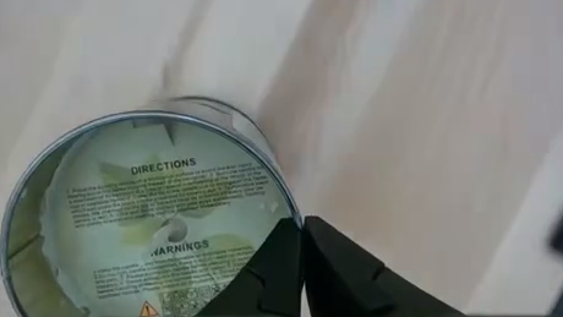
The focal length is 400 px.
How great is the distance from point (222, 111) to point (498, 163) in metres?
0.142

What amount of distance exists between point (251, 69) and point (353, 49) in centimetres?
4.9

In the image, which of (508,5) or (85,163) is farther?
(508,5)

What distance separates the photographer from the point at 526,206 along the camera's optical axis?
0.212 meters

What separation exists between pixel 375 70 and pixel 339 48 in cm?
2.0

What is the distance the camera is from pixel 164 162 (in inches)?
4.72

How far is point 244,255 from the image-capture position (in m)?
0.126

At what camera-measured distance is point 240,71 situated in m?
0.187

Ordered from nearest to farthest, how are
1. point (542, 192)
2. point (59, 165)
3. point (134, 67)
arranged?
point (59, 165) < point (134, 67) < point (542, 192)

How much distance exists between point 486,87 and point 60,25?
0.674 feet

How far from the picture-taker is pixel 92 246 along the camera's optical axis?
0.388ft

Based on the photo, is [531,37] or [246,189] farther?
[531,37]

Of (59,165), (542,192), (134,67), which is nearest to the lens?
(59,165)

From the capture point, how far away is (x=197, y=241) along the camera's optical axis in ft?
0.407

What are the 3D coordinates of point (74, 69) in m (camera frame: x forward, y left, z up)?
(0.179, 0.097, 0.042)

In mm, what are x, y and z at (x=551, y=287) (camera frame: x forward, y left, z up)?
(220, -146, -70)

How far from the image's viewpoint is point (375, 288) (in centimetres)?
6.7

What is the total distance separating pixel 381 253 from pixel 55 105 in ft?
0.579

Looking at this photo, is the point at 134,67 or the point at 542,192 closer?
the point at 134,67

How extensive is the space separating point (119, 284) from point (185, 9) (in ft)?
0.407

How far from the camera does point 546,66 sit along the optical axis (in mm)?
203

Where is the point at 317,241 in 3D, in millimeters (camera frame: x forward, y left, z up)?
(88, -8, -18)

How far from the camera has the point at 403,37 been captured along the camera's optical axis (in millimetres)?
193
